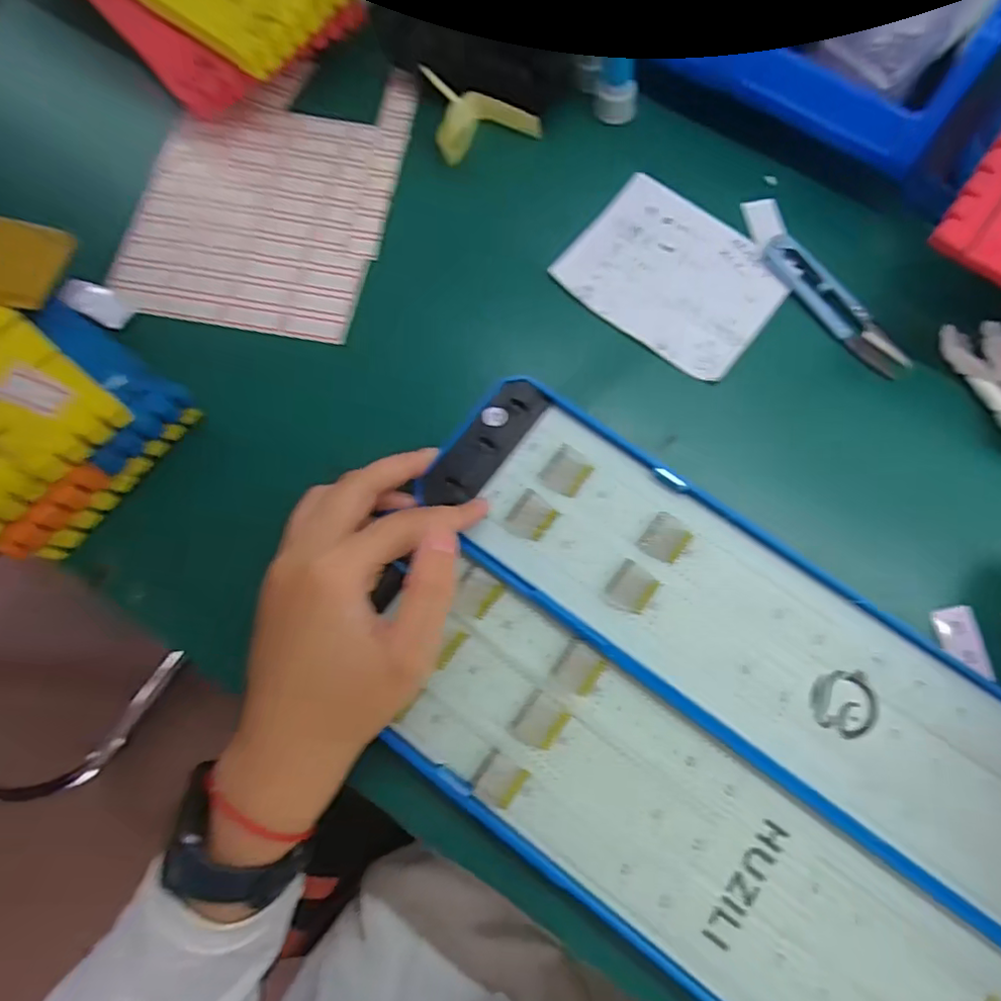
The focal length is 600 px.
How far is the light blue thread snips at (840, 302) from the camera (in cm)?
33.3
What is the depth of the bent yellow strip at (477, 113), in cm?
34.5
